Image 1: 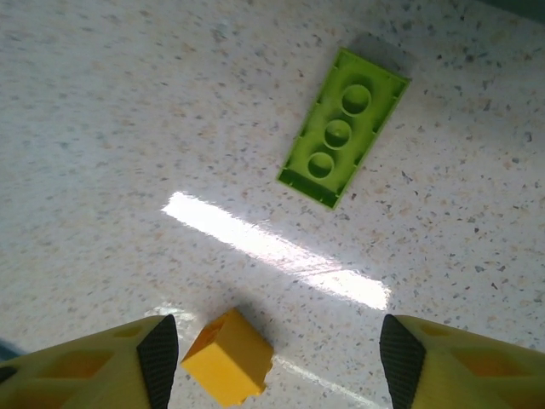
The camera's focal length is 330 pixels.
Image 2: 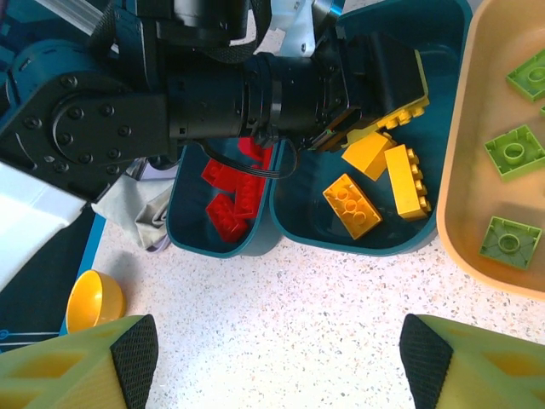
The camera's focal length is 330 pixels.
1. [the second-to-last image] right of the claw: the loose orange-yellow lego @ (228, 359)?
No.
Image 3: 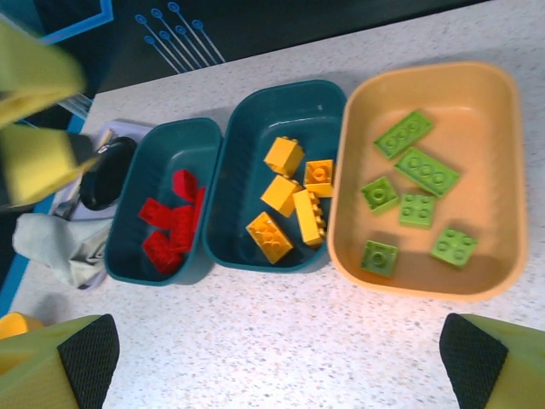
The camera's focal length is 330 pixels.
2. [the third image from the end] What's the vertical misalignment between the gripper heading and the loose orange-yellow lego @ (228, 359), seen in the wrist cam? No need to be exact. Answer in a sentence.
In end-effector coordinates, the vertical delta from the gripper's pointing axis to the loose orange-yellow lego @ (228, 359) is 3 inches down.
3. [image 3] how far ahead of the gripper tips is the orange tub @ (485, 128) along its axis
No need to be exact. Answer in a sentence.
Moving straight along its axis, the tool tip reaches the level of the orange tub @ (485, 128) after 12 inches.
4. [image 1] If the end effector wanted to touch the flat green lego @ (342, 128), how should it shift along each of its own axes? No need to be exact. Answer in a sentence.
To touch the flat green lego @ (342, 128), the robot must shift its gripper 1 inch right, 2 inches up and 3 inches forward.
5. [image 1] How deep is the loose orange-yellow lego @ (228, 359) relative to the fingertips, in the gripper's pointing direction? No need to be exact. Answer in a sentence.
Along the tool axis, the loose orange-yellow lego @ (228, 359) sits beyond the tool tip by 2 inches.
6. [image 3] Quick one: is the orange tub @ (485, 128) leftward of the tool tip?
No.
